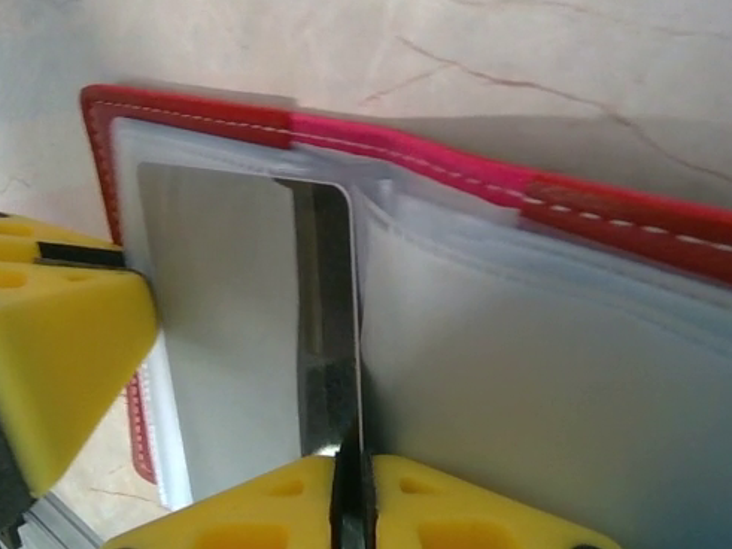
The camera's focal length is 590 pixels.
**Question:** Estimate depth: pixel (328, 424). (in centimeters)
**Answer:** 10.4 cm

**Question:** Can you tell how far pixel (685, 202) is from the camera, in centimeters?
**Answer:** 6.2 cm

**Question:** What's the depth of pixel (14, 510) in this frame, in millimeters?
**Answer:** 95 mm

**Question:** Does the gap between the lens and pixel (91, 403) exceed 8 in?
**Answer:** No

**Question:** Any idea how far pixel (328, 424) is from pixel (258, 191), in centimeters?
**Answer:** 4.2 cm

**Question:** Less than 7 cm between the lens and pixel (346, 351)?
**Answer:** No

